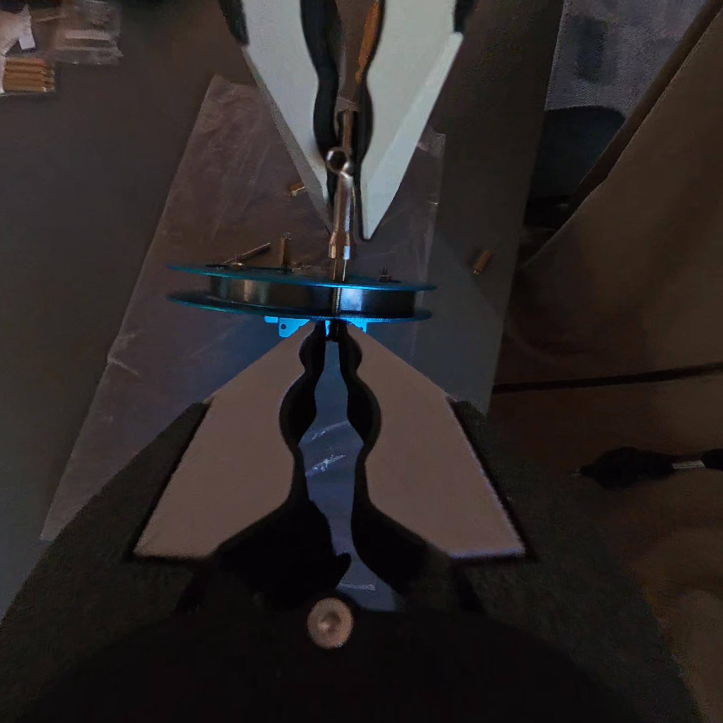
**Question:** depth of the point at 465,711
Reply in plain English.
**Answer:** From the viewpoint of this photo, the point at 465,711 is 4.5 cm away.

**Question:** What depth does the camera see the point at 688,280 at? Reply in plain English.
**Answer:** Measured from the camera, the point at 688,280 is 25.2 cm away.

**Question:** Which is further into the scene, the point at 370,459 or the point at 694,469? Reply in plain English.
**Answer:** Out of the point at 370,459 and the point at 694,469, the one further from the camera is the point at 694,469.

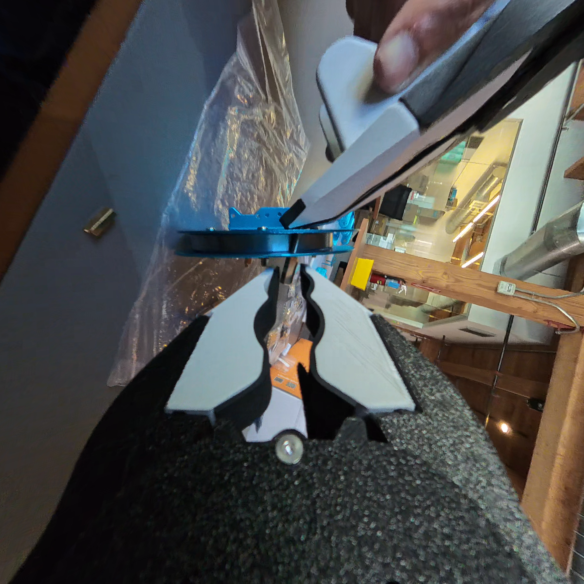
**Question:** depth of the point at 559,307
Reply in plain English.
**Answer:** From the viewpoint of this photo, the point at 559,307 is 234.5 cm away.

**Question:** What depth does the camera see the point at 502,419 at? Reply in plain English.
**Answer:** Measured from the camera, the point at 502,419 is 405.7 cm away.

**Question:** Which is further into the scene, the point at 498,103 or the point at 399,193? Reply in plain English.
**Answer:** Out of the point at 498,103 and the point at 399,193, the one further from the camera is the point at 399,193.

